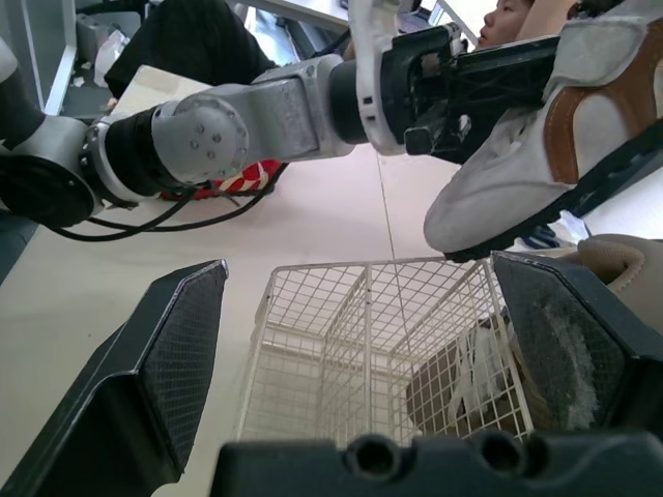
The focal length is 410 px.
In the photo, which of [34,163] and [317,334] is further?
[317,334]

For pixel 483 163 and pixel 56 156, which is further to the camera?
pixel 56 156

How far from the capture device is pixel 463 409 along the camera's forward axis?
27.6 centimetres

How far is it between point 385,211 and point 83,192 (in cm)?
39.4

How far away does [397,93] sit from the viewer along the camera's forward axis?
0.637ft

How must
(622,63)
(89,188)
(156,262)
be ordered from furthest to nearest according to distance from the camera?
1. (156,262)
2. (89,188)
3. (622,63)

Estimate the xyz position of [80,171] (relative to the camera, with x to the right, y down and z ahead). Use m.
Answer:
(-0.169, -0.052, 0.267)

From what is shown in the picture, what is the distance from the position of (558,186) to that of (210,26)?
0.96 metres

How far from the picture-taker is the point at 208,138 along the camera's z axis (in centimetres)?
24.1

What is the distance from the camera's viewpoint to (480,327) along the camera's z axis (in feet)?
0.94

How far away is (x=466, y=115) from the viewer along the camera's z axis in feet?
0.62

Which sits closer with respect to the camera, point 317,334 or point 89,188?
point 89,188

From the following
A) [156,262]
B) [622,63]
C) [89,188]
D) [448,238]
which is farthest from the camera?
[156,262]

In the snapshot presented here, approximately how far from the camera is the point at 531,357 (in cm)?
8.4

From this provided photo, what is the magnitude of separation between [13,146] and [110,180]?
5.7 cm

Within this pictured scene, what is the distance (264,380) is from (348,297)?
0.11 meters

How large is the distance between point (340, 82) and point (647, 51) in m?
0.14

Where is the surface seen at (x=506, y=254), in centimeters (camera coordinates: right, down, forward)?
(4.3, 0.1, 9.9)

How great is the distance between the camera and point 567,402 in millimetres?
72

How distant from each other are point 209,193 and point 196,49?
0.61m

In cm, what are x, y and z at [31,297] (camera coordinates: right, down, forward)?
(-25.2, 4.1, 33.4)

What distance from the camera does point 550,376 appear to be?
0.254 feet

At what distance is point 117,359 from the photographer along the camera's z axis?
0.199ft
